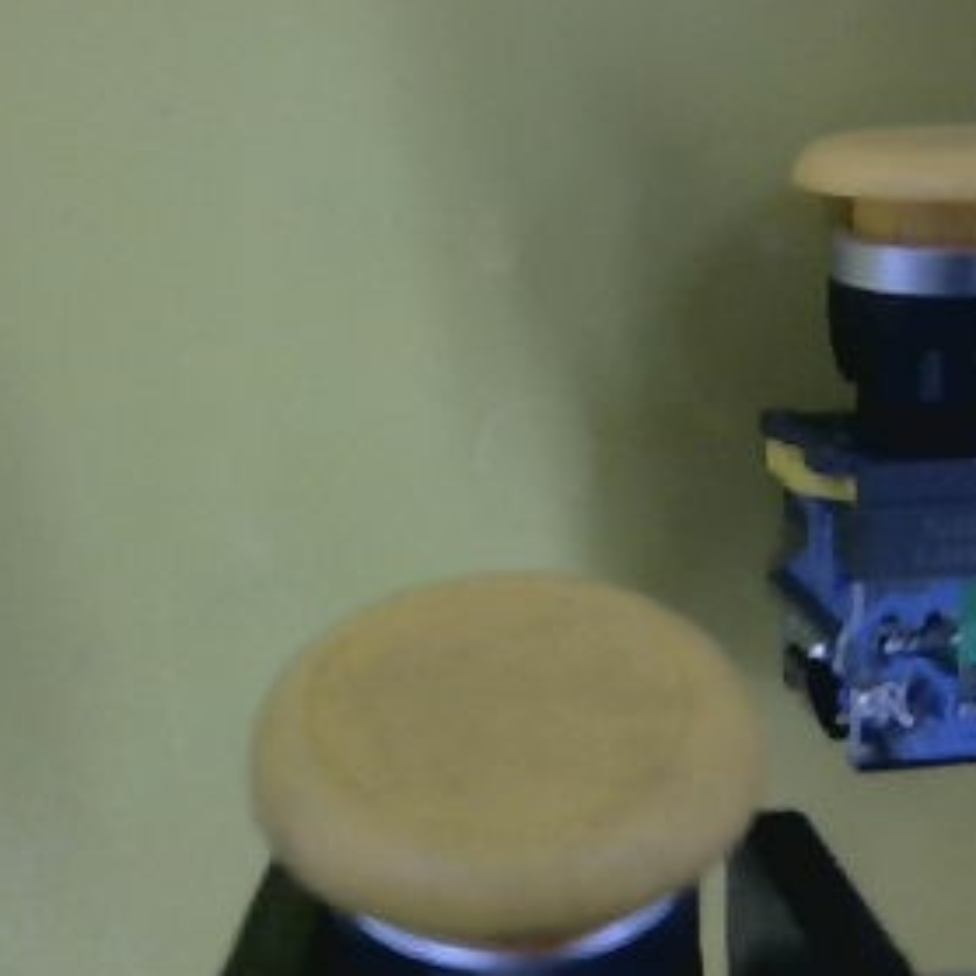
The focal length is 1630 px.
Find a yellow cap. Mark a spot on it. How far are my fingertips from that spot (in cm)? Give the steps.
Where the fingertips would meet: pixel (539, 904), depth ≈ 16.0 cm
Yellow cap: pixel (508, 757), depth ≈ 12.5 cm
Ahead = object depth − fingertip depth = 12.5 − 16.0 = -3.5 cm
Right of the fingertips ≈ -0.5 cm
Down from the fingertips ≈ -2.4 cm
Total distance = √(ahead² + right² + down²) = √((-3.5)² + (-0.5)² + (-2.4)²) = 4.3 cm
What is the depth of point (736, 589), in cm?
22.8
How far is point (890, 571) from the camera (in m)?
0.200
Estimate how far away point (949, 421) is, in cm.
20.0
